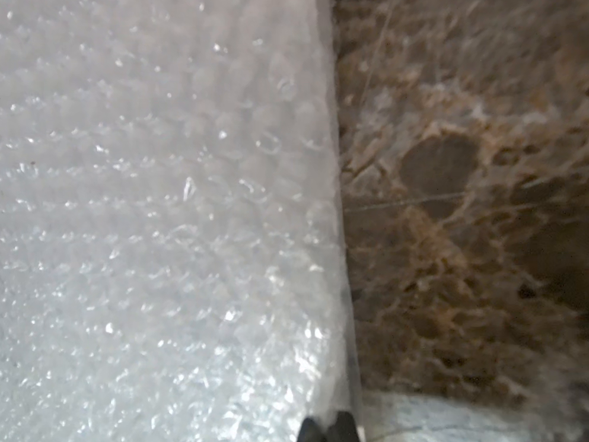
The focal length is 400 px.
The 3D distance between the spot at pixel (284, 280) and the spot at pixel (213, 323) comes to three centimetres.
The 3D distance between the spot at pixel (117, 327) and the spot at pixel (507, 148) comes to twelve centimetres.
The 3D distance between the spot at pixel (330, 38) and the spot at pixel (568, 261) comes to seven centimetres.
